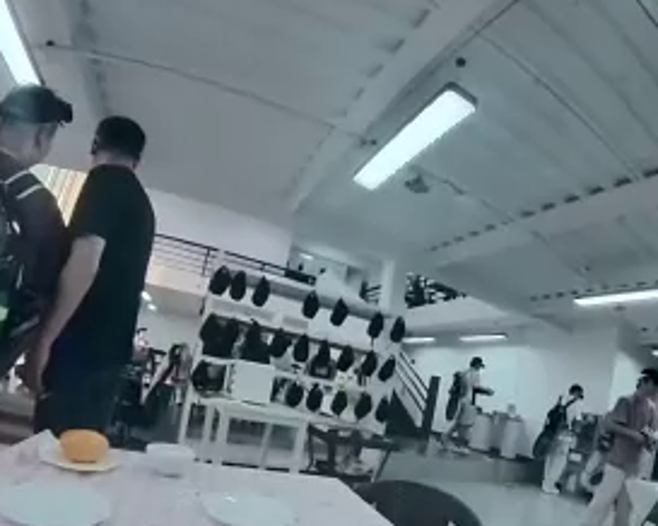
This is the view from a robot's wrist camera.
<question>i need the depth for point (608, 486)
[feet]</question>
<answer>Approximately 8.0 ft.</answer>
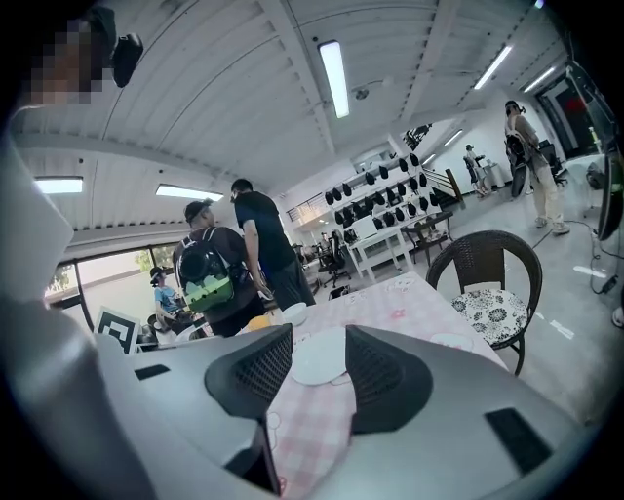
<question>i need the depth for point (328, 286)
[feet]</question>
<answer>Approximately 10.6 ft.</answer>
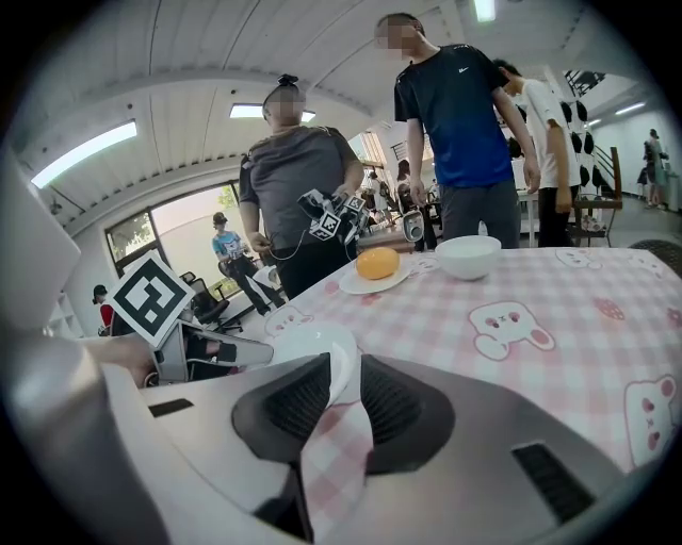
<question>i need the depth for point (464, 240)
[feet]</question>
<answer>Approximately 0.8 ft.</answer>
